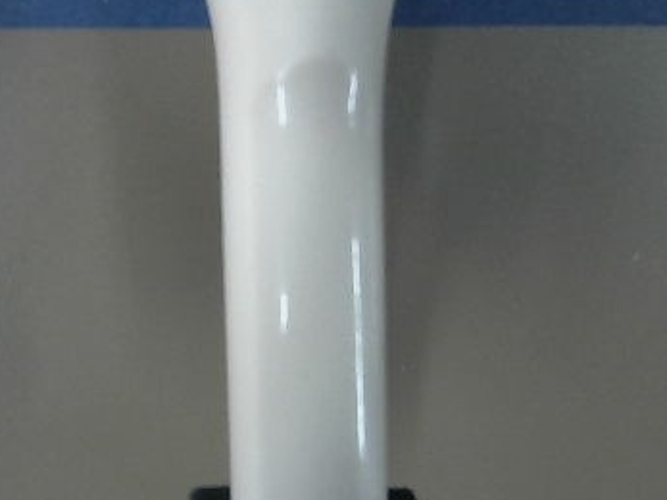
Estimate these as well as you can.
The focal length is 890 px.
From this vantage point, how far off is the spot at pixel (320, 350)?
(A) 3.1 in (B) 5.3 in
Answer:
(B) 5.3 in
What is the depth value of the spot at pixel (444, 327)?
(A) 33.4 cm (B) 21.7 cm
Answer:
(B) 21.7 cm
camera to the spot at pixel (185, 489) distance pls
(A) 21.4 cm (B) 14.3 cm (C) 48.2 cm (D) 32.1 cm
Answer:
(A) 21.4 cm
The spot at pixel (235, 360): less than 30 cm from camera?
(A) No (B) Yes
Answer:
(B) Yes
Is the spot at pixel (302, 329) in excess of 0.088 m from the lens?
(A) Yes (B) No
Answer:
(A) Yes
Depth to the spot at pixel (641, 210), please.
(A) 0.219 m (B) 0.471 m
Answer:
(A) 0.219 m
